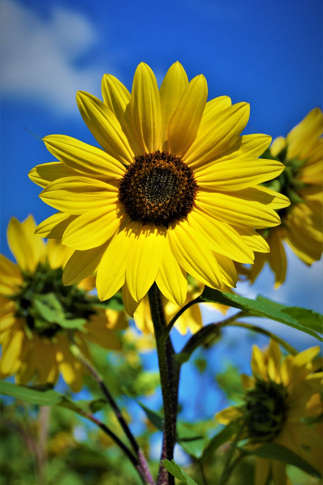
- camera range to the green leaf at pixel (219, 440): 363 millimeters
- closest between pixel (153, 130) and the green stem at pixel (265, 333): Pixel (153, 130)
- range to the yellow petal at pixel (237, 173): 308 millimeters
